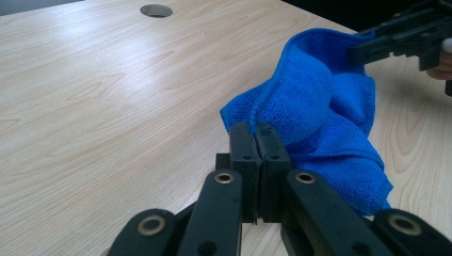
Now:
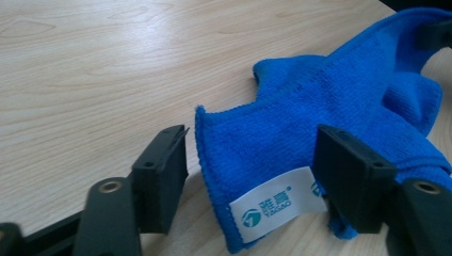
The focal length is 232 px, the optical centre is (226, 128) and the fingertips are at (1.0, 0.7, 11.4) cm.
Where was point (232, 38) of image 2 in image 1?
[179, 92]
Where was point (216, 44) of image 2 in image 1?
[164, 101]
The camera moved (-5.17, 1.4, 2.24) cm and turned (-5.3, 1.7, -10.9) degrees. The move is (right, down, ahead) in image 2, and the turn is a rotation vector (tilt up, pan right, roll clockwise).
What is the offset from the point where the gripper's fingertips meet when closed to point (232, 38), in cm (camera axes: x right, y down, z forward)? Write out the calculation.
In image 1: (179, 92)
Lens distortion: small
Without the rotation = (179, 92) rotated by (5.3, -1.7, 10.9) degrees = (181, 60)
Shift in x = 181 - 232 = -51 px
Pixels from centre = 181 - 226 = -45 px
Depth = (focal length × move right - pixels from centre × move ahead) / shift = (232 × (-5.17) - (-45) × 2.24) / (-51) = (-1199.44 - (-100.8)) / (-51) = -1098.64 / (-51) = 21.5 cm
Right of the camera = (x - centre x) × depth / focal length = (232 - 226) × 21.5 / 232 = 0.6 cm
Down from the camera = (y - centre y) × depth / focal length = (38 - 128) × 21.5 / 232 = -8.3 cm
Offset = (right, down, depth) - fingertips = (0.6, -8.3, 21.5) - (1.0, 0.7, 11.4) = (-0.4, -9.0, 10.1) cm
Would the fingertips close on that exact spot? no
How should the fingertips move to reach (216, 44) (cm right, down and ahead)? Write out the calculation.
In image 1: (164, 101)
Lens distortion: small
Without the rotation = (164, 101) rotated by (5.3, -1.7, 10.9) degrees = (164, 66)
Shift in x = 164 - 216 = -52 px
Pixels from centre = 164 - 226 = -62 px
Depth = (focal length × move right - pixels from centre × move ahead) / shift = (232 × (-5.17) - (-62) × 2.24) / (-52) = (-1199.44 - (-138.88)) / (-52) = -1060.56 / (-52) = 20.4 cm
Right of the camera = (x - centre x) × depth / focal length = (216 - 226) × 20.4 / 232 = -0.9 cm
Down from the camera = (y - centre y) × depth / focal length = (44 - 128) × 20.4 / 232 = -7.4 cm
Offset = (right, down, depth) - fingertips = (-0.9, -7.4, 20.4) - (1.0, 0.7, 11.4) = (-1.9, -8.1, 9.0) cm
Would the fingertips close on that exact spot? no
